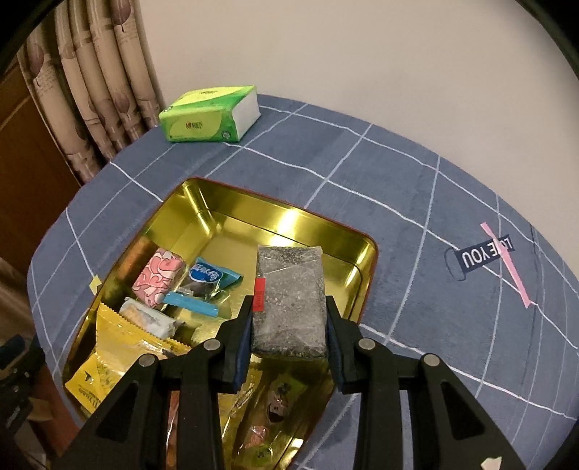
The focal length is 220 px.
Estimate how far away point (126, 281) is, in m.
0.15
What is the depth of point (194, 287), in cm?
15.5
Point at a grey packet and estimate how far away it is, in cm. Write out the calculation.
Location: (290, 320)
Endpoints: (263, 301), (325, 302)
Size in the image = √((325 - 263)² + (302 - 301)²) = 62 px
Physical size ≈ 2.9 cm
Distance = focal length × physical size / size in the image = 220 × 2.9 / 62 = 10.3 cm
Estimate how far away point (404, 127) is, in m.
0.29
